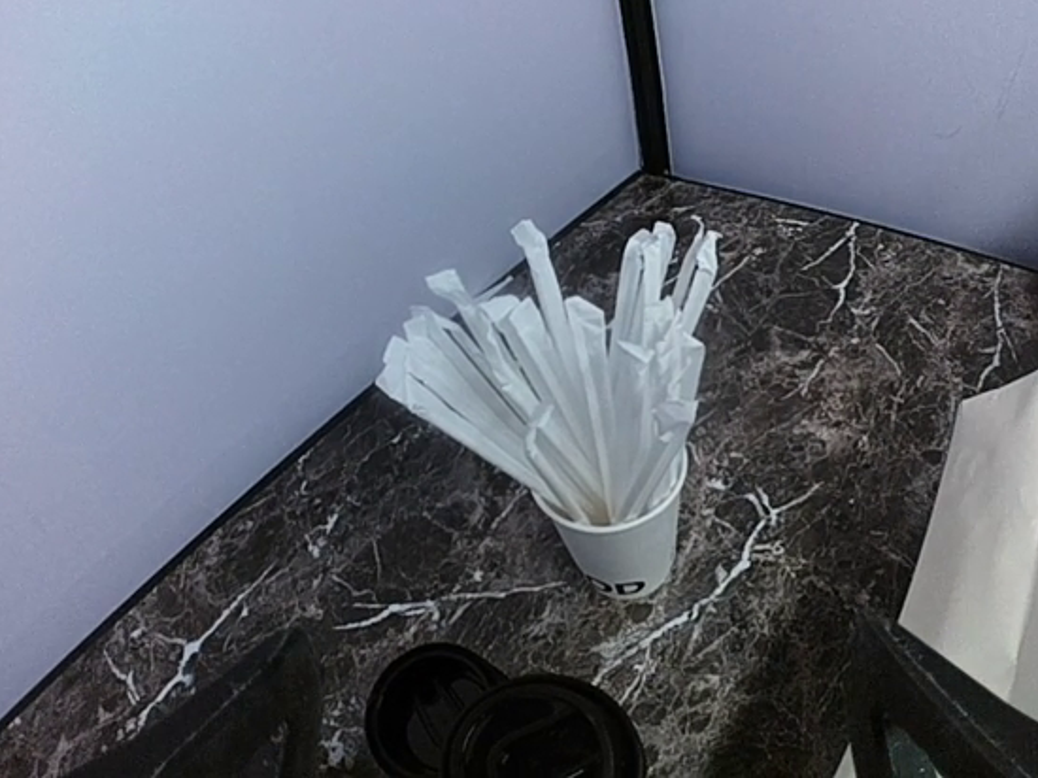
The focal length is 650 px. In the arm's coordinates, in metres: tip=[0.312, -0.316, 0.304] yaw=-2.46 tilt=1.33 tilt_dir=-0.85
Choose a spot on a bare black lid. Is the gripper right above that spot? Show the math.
Bare black lid: pixel (419, 703)
Where the gripper would land: below the image
Gap right in the image ≈ -0.137 m
Gap up in the image ≈ 0.088 m
Image right, in the arm's axes = (cos(yaw), sin(yaw)) = (cos(-2.46), sin(-2.46)) = (-0.777, -0.630)
Image up, in the arm's axes = (-sin(yaw), cos(yaw)) = (0.630, -0.777)
Move = gap right × image right + gap up × image up = -0.137 × (-0.777, -0.630) + 0.088 × (0.630, -0.777) = (0.162, 0.018) m
New position = tip + move = (0.312, -0.316) + (0.162, 0.018) = (0.474, -0.298) m
Distance to move = √(0.162² + 0.018²) = 0.163 m
Lined up (within 0.02 m)? 0.163 ≥ 0.02, so no
